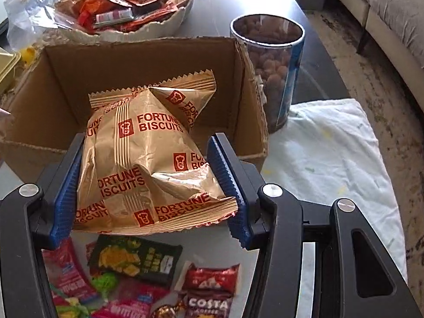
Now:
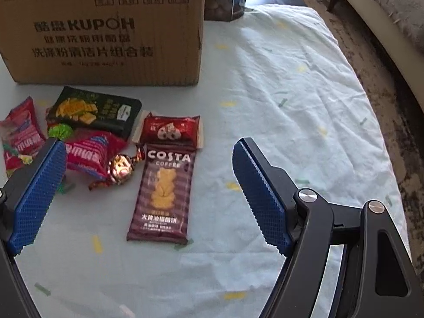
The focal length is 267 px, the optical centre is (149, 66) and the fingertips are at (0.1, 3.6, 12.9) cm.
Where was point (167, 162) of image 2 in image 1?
[206, 310]
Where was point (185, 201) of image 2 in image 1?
out of view
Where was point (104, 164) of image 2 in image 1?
out of view
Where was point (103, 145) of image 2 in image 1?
[148, 303]
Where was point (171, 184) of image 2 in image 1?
out of view
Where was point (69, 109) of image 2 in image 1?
[111, 259]
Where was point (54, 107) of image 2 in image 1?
[95, 252]
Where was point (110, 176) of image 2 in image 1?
out of view
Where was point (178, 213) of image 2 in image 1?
out of view
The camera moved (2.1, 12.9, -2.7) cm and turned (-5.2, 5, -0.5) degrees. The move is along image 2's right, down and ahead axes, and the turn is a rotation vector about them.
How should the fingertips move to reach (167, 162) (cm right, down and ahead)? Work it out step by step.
Same point in image 1: (206, 310)
Lens distortion: too large to triangulate
Estimated depth ≈ 21.8 cm
Right of the camera ≈ 1.5 cm
Down from the camera ≈ 8.2 cm
Offset = (right, down, depth) − fingertips = (1.5, 8.2, 21.8) − (0.1, 3.6, 12.9) = (1.4, 4.6, 8.9) cm
Between the fingers? no
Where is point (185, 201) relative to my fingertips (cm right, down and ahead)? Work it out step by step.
Same point in image 1: out of view, so can't triangulate
Estimated depth ≈ 19.0 cm
Right of the camera ≈ 2.8 cm
Down from the camera ≈ 10.6 cm
Offset = (right, down, depth) − fingertips = (2.8, 10.6, 19.0) − (0.1, 3.6, 12.9) = (2.7, 7.0, 6.1) cm
Between the fingers? no
